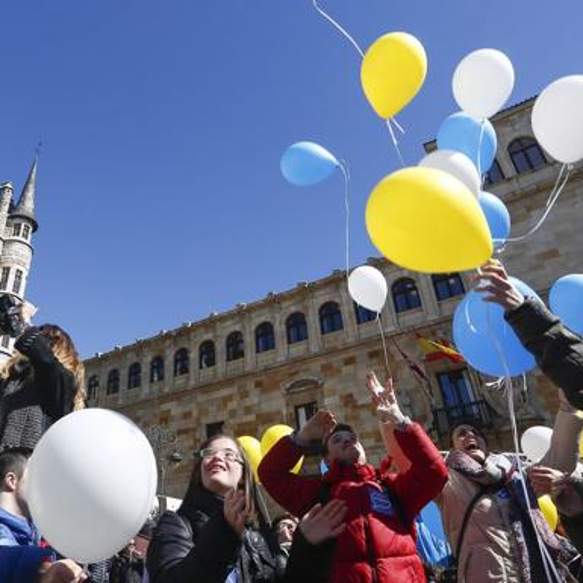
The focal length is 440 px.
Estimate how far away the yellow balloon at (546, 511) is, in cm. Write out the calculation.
Endpoints: (539, 496), (556, 531)
Physical span ≈ 36.9 cm
Span in the image = √((556 - 539)² + (531 - 496)²) = 39 px
Depth = focal length × physical span / span in the image = 440 × 36.9 / 39 = 416.3 cm
